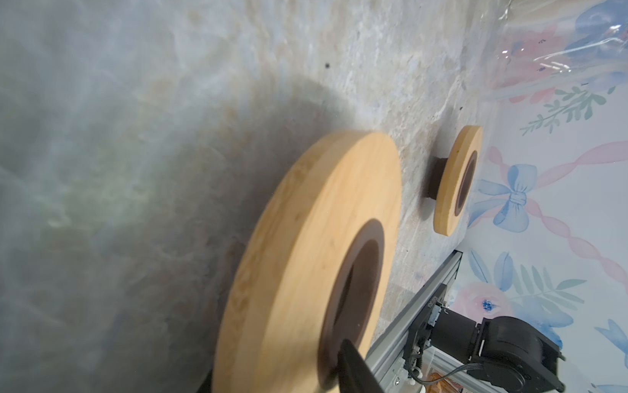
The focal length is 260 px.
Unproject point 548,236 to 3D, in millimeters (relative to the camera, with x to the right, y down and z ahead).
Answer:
(502, 81, 601)

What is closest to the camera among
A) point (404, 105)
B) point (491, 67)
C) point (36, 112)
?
point (36, 112)

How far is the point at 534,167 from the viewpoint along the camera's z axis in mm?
610

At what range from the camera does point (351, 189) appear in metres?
0.075

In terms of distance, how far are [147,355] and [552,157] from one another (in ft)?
2.519

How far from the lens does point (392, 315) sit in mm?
267

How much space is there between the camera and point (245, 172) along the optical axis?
7.8cm

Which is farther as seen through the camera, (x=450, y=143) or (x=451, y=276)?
(x=451, y=276)

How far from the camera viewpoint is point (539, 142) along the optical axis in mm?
605

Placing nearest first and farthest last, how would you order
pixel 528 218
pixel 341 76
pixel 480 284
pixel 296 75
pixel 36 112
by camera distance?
pixel 36 112 < pixel 296 75 < pixel 341 76 < pixel 528 218 < pixel 480 284

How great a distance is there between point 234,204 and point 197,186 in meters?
0.014

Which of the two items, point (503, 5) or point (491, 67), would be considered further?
point (491, 67)

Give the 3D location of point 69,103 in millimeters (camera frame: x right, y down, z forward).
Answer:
(-44, -16, 43)

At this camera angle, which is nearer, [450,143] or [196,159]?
[196,159]

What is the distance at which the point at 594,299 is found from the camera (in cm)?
56.5

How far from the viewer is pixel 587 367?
574mm

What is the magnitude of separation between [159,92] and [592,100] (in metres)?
0.779

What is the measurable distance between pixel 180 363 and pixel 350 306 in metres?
0.072

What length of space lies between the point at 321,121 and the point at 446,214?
174mm

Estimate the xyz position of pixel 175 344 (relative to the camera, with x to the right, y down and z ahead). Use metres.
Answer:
(-0.041, 0.041, 0.070)

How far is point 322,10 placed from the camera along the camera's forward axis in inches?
3.57

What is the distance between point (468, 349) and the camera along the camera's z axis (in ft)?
1.290

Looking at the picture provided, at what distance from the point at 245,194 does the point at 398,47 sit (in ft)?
0.385
